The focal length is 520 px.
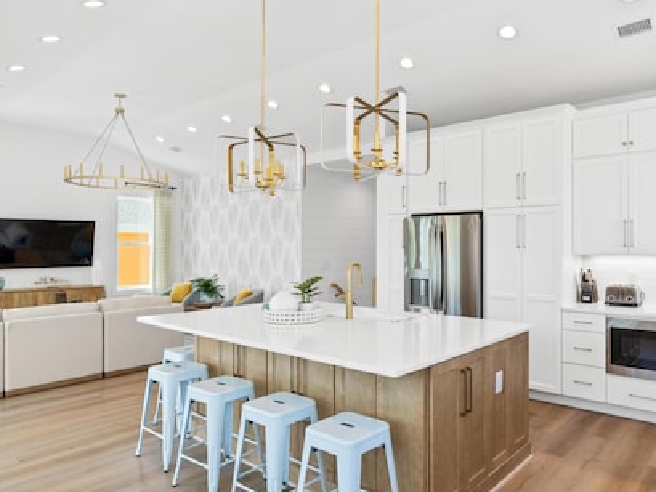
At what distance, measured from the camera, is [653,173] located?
12.6 ft

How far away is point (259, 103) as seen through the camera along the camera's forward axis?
20.6 ft

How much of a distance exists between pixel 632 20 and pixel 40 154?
802 cm

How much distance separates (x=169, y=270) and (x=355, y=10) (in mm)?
6659

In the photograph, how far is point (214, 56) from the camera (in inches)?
202

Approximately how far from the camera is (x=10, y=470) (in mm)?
3424

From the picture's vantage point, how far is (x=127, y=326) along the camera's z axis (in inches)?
225

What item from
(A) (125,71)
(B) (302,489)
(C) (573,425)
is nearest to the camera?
(B) (302,489)

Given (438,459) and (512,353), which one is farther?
(512,353)

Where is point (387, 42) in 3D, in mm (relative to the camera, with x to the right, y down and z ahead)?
(516, -1718, 4388)

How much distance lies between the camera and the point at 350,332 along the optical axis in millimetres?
2955

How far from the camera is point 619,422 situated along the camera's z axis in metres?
3.81

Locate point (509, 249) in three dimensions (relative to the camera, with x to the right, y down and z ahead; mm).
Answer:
(1643, 29, 4544)

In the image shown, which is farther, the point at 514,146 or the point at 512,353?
the point at 514,146

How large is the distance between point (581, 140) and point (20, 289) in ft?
24.5

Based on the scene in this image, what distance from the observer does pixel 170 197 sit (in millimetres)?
9634

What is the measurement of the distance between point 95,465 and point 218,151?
5.47 metres

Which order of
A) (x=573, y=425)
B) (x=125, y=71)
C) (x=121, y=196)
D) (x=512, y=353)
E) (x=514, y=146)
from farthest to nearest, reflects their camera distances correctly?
(x=121, y=196) > (x=125, y=71) > (x=514, y=146) > (x=573, y=425) > (x=512, y=353)

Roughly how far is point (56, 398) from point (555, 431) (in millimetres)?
4265

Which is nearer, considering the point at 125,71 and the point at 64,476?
the point at 64,476

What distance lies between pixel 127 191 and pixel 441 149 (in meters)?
6.07

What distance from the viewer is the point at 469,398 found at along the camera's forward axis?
8.60ft

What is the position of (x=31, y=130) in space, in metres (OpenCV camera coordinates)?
(-4.30, -1.69, 8.25)
